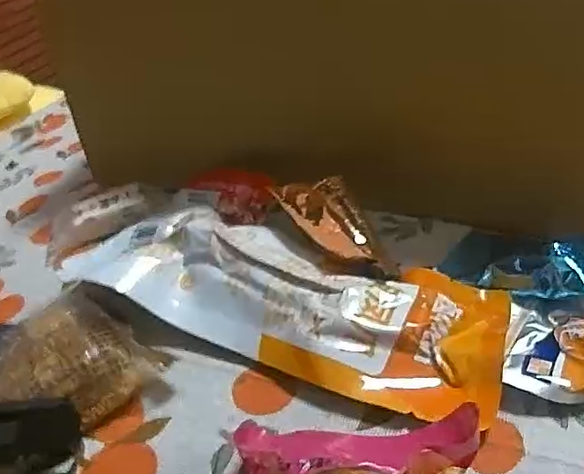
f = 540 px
The distance between the lens and point (504, 109) is 19.6 cm.
Checking point (582, 23) against point (169, 12), the one with less depth is point (582, 23).
Point (169, 12) lies at a distance from point (470, 364) of about 18.7 cm.
